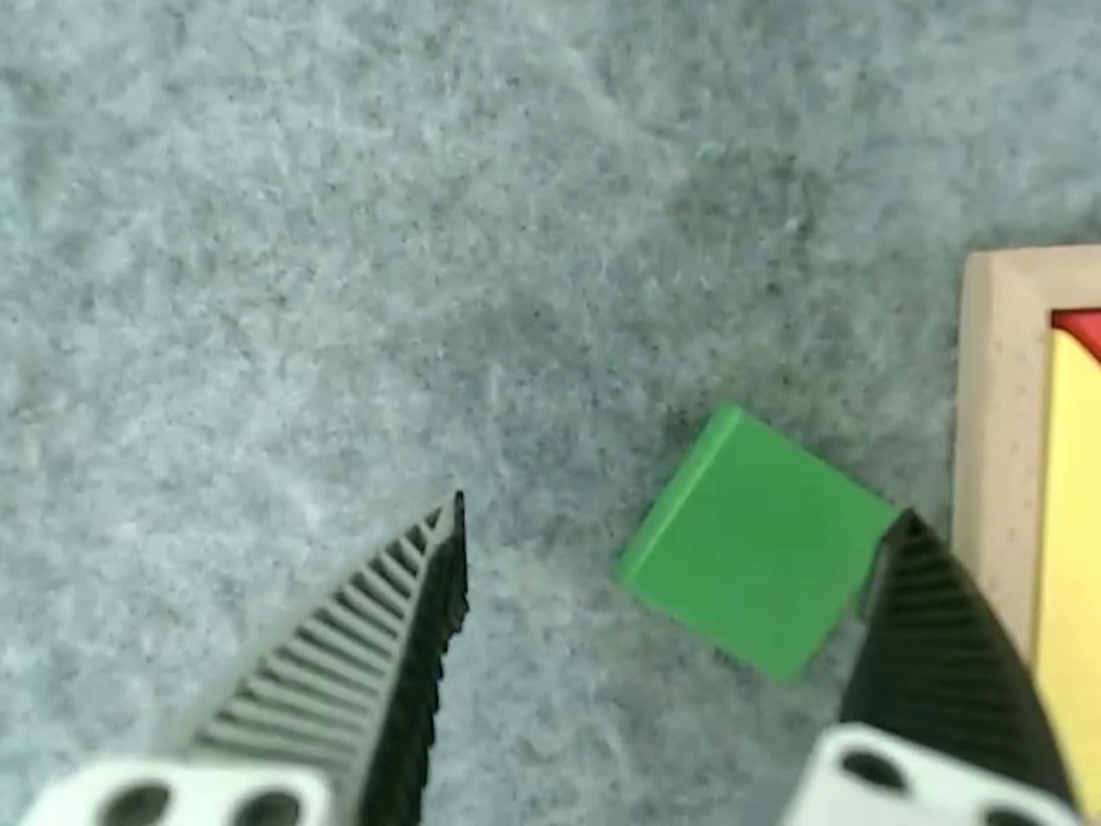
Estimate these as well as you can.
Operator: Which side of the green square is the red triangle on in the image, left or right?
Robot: right
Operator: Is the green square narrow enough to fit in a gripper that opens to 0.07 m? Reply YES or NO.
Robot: YES.
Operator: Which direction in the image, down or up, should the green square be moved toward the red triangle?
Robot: up
